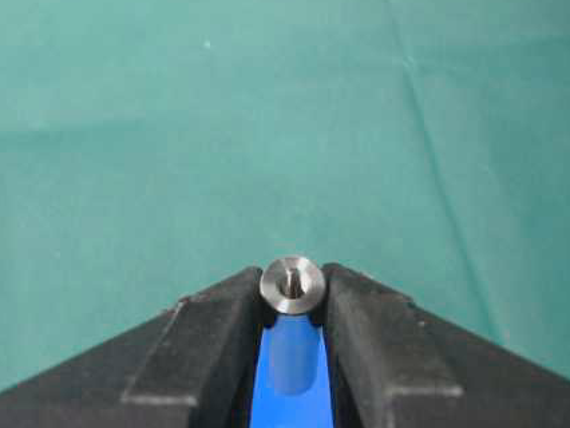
The image puts pixel (495, 67) at a depth of 32.1 cm.
Between pixel (388, 103) and pixel (458, 270), the distance is 7.0 cm.
Of the two, pixel (458, 270) and pixel (18, 60), the farther is pixel (18, 60).
The camera sees pixel (472, 42) at a depth of 32.8 cm.
Along the camera's viewing axis, pixel (335, 19) is 33.5 cm out.
